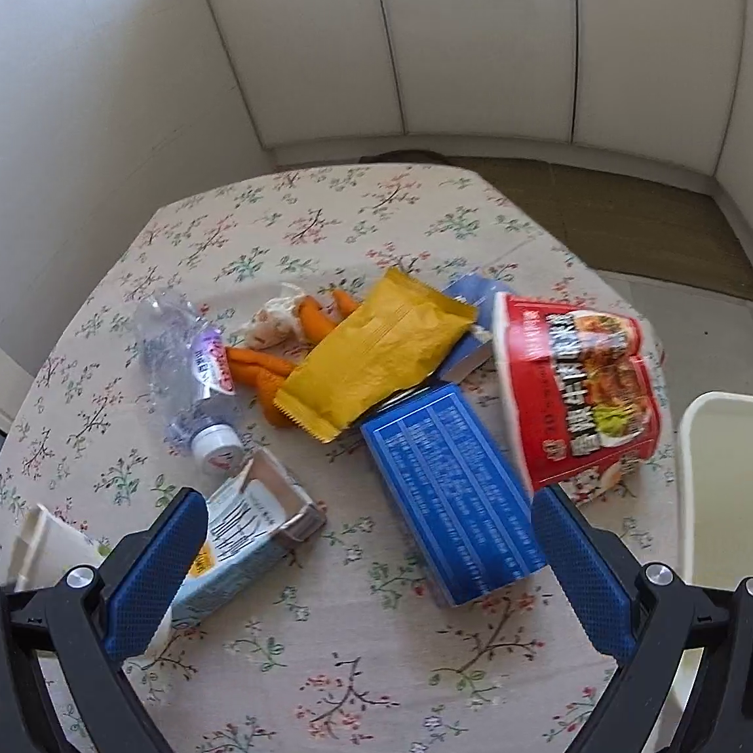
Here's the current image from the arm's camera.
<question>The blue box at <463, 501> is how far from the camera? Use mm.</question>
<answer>About 179 millimetres.</answer>
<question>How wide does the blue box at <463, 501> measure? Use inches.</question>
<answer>About 2.2 inches.</answer>
